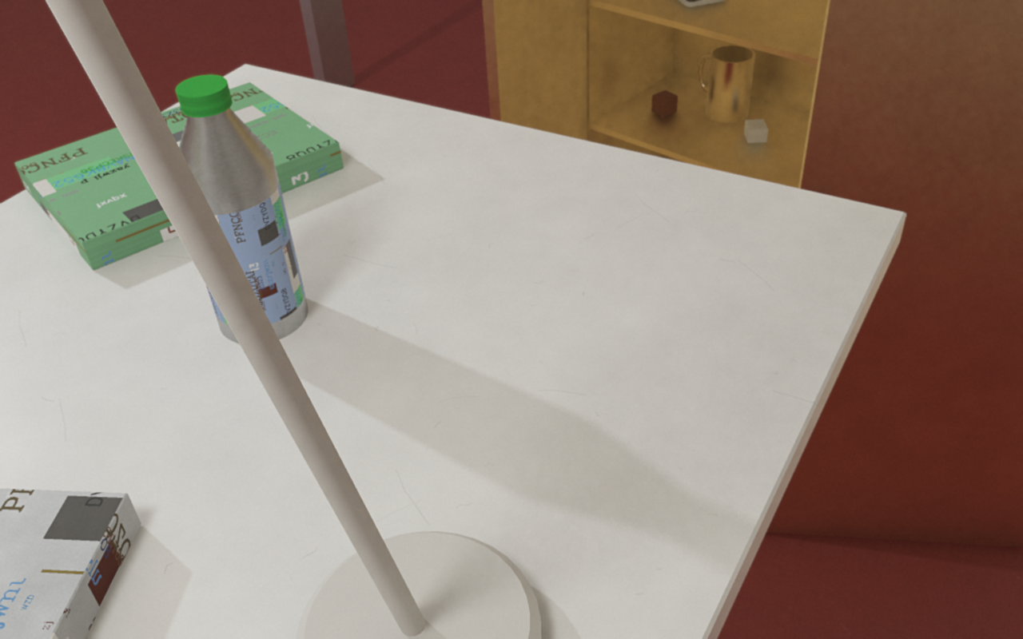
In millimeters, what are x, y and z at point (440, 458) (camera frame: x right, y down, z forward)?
(-41, 81, 564)

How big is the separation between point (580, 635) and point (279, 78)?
0.708 m

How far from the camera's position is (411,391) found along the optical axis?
610 mm

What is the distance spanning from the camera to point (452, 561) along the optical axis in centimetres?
48.5

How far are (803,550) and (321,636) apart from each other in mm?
1220

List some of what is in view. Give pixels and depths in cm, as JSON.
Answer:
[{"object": "bottle", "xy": [243, 200], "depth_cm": 58.8}]

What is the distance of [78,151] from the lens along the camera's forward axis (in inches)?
32.62

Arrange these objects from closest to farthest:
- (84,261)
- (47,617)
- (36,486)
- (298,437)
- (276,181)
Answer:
(298,437) < (47,617) < (36,486) < (276,181) < (84,261)

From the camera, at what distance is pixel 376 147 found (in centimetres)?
86.2

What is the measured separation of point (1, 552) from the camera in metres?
0.492

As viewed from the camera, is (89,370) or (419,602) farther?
(89,370)

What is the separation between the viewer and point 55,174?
79.9 cm

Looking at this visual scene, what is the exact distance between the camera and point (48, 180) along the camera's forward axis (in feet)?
2.599

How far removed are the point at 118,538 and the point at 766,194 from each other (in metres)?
0.530

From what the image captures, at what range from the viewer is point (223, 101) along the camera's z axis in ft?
1.862

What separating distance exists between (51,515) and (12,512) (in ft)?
0.074

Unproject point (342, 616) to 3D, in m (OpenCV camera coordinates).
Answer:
(-0.081, 0.142, 0.463)

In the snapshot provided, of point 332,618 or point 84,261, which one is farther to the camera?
point 84,261
